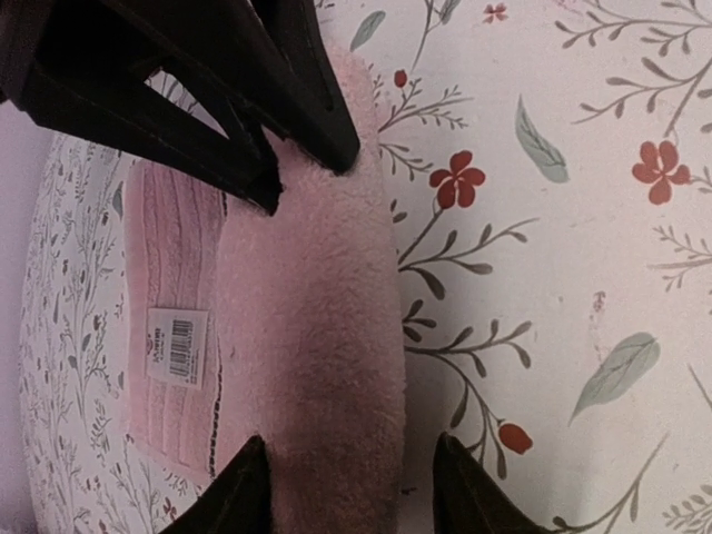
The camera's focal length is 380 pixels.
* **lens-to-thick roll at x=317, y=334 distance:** 8.4 cm
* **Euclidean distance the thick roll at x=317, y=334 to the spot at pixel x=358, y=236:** 2.5 cm
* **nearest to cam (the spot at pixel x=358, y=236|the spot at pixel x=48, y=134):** the spot at pixel x=358, y=236
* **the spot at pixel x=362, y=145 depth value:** 10.3 cm
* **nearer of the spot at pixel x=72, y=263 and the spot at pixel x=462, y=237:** the spot at pixel x=462, y=237
